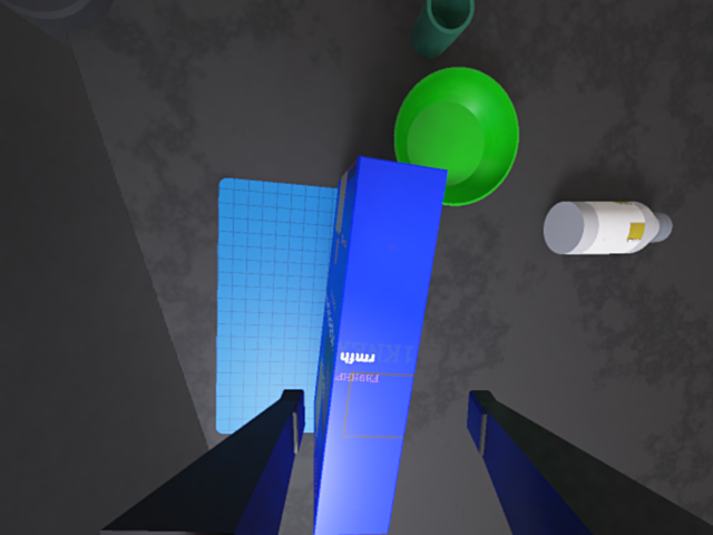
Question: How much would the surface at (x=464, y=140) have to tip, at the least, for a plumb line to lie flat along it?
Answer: About 90 degrees

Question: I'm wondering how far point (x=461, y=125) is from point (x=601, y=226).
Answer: About 15.6 cm

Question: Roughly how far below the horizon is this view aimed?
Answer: About 77 degrees

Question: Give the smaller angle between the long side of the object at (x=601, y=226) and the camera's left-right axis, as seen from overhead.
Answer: About 0 degrees

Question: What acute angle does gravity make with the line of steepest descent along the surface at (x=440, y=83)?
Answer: About 33 degrees

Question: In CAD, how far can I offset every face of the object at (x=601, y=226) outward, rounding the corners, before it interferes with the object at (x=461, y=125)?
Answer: About 7.1 cm

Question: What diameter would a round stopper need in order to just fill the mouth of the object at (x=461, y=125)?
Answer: About 10.9 cm

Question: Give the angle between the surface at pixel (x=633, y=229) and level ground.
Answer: About 0 degrees

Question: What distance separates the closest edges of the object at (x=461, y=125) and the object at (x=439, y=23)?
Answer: About 2.0 cm

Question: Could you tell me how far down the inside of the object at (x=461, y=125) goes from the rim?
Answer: About 2.5 cm

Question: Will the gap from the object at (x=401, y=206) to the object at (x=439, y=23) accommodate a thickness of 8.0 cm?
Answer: Yes

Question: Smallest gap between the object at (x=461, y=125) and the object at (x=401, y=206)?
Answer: About 1.0 cm

